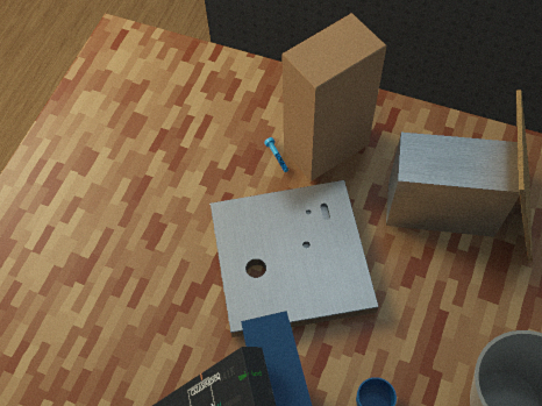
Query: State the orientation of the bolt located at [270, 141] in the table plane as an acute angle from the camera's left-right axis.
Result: 64 degrees
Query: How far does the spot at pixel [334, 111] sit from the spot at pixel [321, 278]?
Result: 0.162 metres
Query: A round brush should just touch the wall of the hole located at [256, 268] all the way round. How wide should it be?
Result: 0.021 metres
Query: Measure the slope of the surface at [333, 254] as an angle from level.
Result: 0 degrees
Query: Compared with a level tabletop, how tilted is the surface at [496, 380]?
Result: 1 degree
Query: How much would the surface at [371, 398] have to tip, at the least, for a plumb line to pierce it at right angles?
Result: 0 degrees
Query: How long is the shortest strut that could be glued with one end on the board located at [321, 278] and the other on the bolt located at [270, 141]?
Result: 0.029 metres
